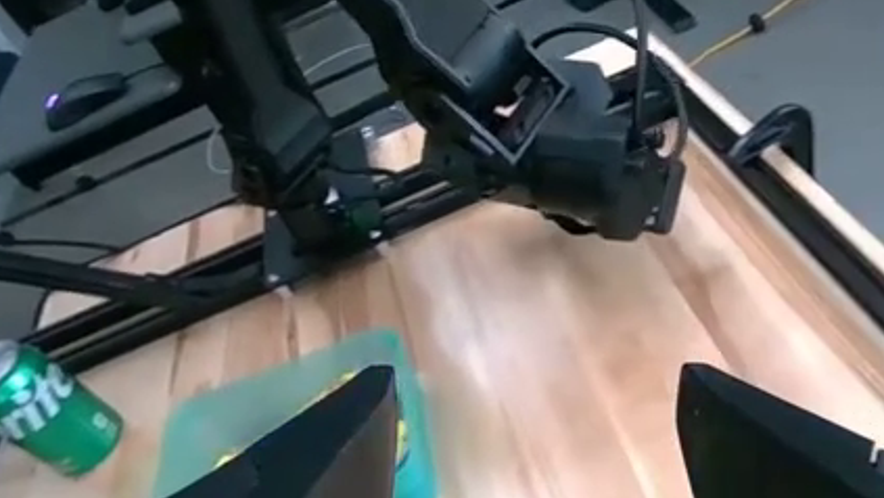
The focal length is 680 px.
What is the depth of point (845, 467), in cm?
6.9
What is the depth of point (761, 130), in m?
0.55
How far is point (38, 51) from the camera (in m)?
1.27
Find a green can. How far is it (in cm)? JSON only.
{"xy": [21, 398], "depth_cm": 51.1}
